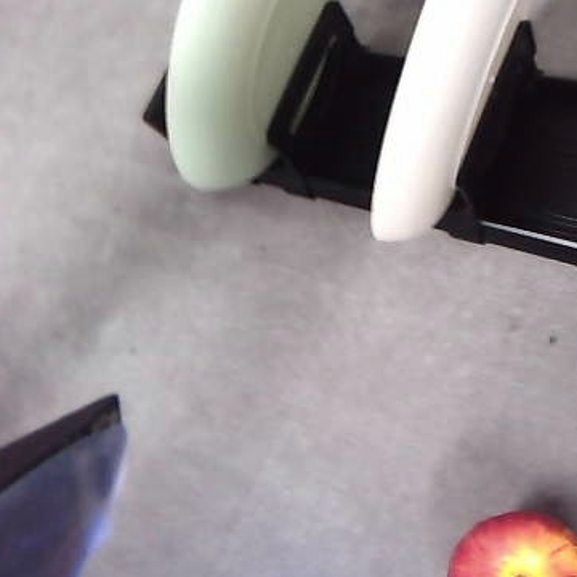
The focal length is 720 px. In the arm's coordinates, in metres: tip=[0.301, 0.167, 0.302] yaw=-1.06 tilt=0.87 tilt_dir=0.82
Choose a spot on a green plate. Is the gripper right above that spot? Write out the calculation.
Green plate: pixel (250, 39)
Spot straight below the gripper: (566, 549)
Error right in the picture ≈ -0.130 m
Error up in the picture ≈ 0.261 m
Picture right, in the arm's axes = (cos(yaw), sin(yaw)) = (cos(-1.06), sin(-1.06)) = (0.489, -0.872)
Picture up, in the arm's axes = (-sin(yaw), cos(yaw)) = (0.872, 0.489)
Move = error right * picture right + error up * picture up = -0.130 * (0.489, -0.872) + 0.261 * (0.872, 0.489) = (0.164, 0.241) m
Goal = tip + move = (0.301, 0.167) + (0.164, 0.241) = (0.465, 0.408) m
Distance to move = sqrt(0.164^2 + 0.241^2) = 0.292 m
Lined up (within 0.02 m)? 0.292 >= 0.02, so no
